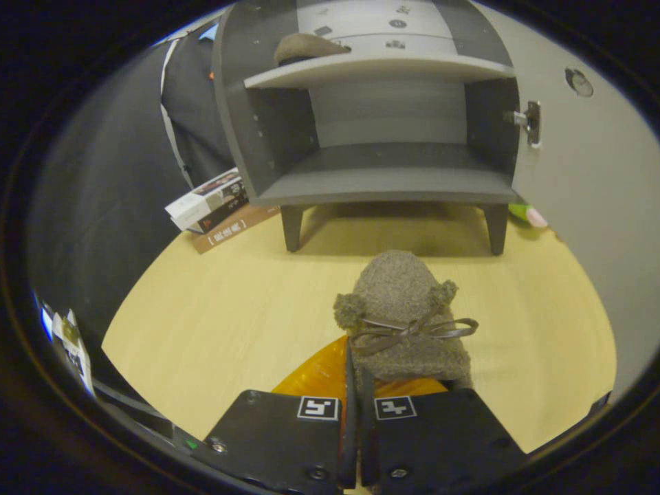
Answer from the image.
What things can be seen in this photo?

Grey cabinet, table, knitted hat with a bow, boxes, orange item, gripper

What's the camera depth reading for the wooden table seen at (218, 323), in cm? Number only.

28.7

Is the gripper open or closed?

The gripper looks closed or nearly closed, with its two fingers close together.

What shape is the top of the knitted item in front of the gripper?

The top of the knitted item is rounded like a dome.

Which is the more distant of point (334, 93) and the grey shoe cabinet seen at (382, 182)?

point (334, 93)

